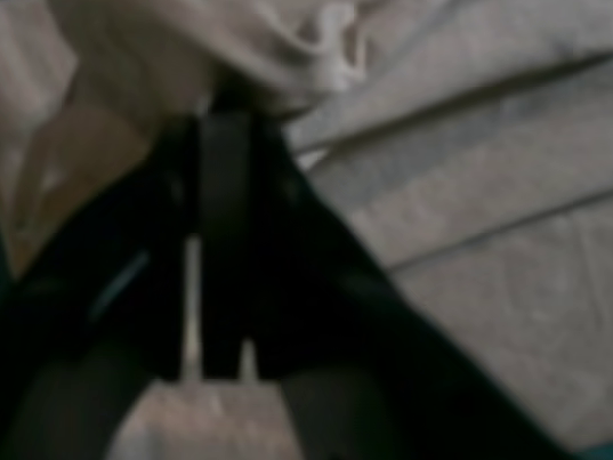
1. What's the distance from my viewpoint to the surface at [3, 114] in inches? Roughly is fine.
6 in
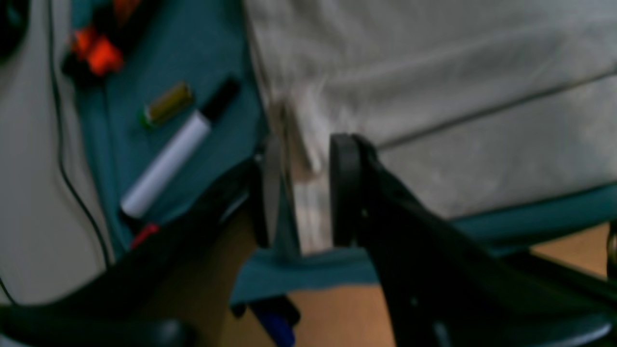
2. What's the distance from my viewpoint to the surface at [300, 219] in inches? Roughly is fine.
8 in
